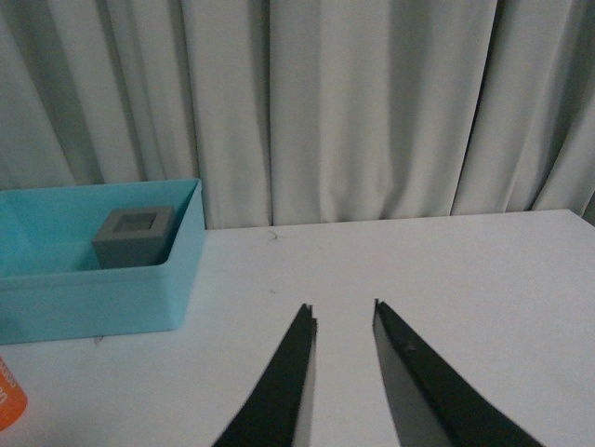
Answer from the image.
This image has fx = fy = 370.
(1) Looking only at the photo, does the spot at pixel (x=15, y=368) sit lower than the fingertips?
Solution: Yes
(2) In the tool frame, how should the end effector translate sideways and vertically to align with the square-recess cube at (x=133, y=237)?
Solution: Left by 22.1 centimetres; down by 17.9 centimetres
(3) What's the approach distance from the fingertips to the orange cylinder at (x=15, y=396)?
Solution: 14.6 centimetres
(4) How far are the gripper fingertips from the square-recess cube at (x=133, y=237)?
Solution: 43.4 centimetres
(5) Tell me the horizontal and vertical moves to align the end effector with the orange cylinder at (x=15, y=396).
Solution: Left by 27.8 centimetres; down by 24.5 centimetres
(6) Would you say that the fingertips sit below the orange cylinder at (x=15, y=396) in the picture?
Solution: No
